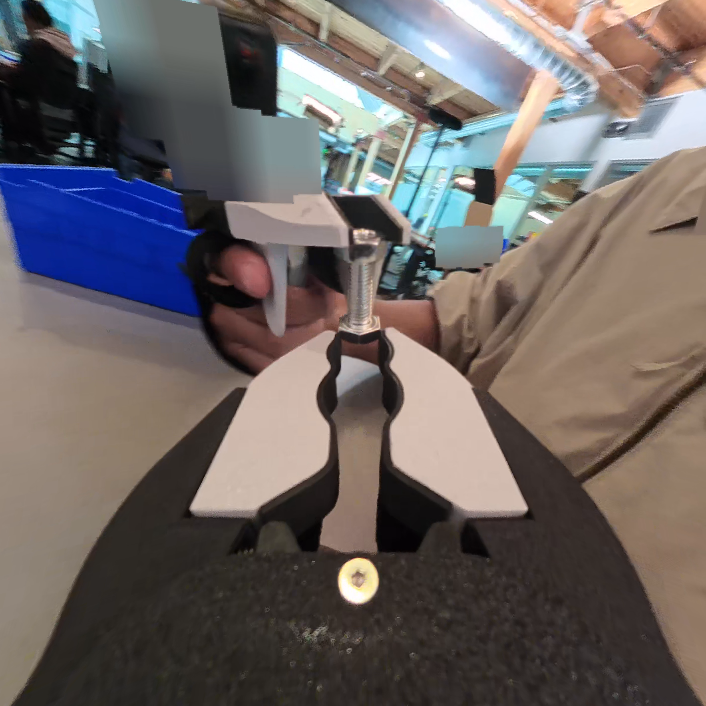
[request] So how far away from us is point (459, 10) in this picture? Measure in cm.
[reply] Point (459, 10) sits about 281.7 centimeters away.
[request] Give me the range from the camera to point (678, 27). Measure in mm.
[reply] Approximately 2887 millimeters.
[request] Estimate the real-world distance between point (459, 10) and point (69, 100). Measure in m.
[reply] The distance is about 3.367 meters.
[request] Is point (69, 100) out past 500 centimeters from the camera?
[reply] no
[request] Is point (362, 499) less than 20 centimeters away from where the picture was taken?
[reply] no
